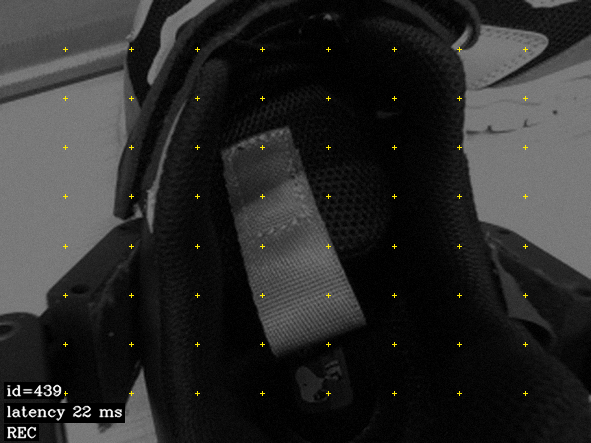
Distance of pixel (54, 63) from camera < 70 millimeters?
No.
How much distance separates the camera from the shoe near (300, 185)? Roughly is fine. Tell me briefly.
Depth: 75 millimeters.
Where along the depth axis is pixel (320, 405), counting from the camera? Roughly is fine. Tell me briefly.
82 millimeters from the camera.
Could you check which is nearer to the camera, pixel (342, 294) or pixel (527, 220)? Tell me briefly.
It looks like pixel (342, 294) is nearer.
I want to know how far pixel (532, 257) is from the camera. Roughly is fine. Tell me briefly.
Approximately 80 millimeters.
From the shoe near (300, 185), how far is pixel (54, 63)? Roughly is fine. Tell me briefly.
My estimate is 160 millimeters.
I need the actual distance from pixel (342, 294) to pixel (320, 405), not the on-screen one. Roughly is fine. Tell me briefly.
Best guess: 28 millimeters.
